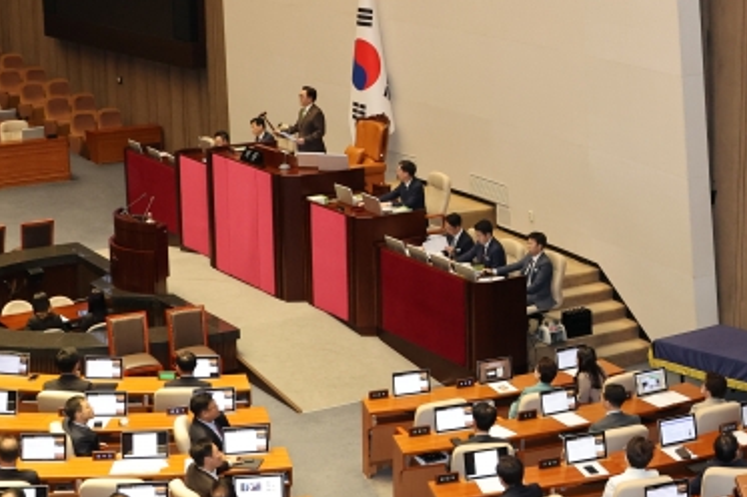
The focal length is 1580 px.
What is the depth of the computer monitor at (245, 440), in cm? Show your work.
Edges: (221, 440), (269, 440)
Real size ≈ 35.7 cm
Size in pixels = 269 − 221 = 48 px
Depth = focal length × real size / size in pixels = 1580 × 35.7 / 48 = 1175.1 cm
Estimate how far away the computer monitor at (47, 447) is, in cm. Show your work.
Edges: (20, 448), (69, 447)
Real size ≈ 36.4 cm
Size in pixels = √((69 − 20)² + (448 − 447)²) = 49 px
Depth = focal length × real size / size in pixels = 1580 × 36.4 / 49 = 1173.7 cm
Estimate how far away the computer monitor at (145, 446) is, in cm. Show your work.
Edges: (120, 444), (169, 444)
Real size ≈ 35.8 cm
Size in pixels = 169 − 120 = 49 px
Depth = focal length × real size / size in pixels = 1580 × 35.8 / 49 = 1154.4 cm
